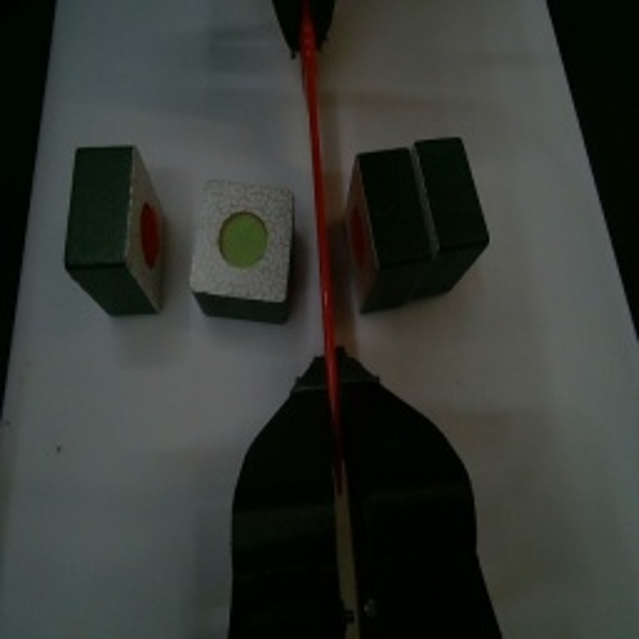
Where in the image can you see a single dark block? [116, 215]
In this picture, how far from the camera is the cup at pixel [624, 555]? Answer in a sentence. The camera can't see the cup from here.
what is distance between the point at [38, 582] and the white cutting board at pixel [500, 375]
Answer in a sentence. Going straight from the point at [38, 582] to the white cutting board at pixel [500, 375] covers 16.5 centimeters.
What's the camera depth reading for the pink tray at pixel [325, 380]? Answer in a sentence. This photo doesn't show any pink tray.
